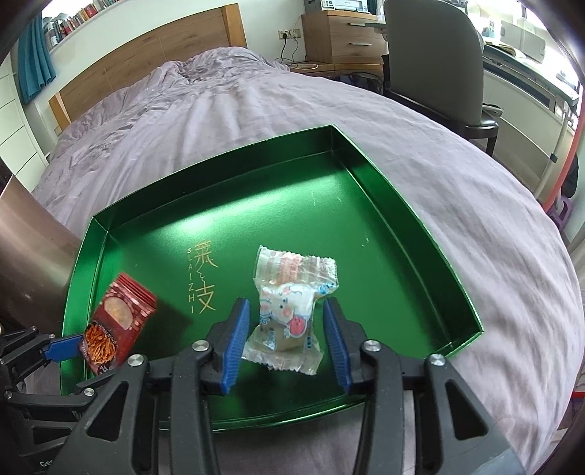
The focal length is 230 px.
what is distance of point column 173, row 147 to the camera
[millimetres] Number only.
284
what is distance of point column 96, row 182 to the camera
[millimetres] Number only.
288
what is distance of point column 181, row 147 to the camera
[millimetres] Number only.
276
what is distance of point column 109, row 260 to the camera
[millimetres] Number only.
191
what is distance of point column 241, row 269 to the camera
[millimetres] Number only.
159
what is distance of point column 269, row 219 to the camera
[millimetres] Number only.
182
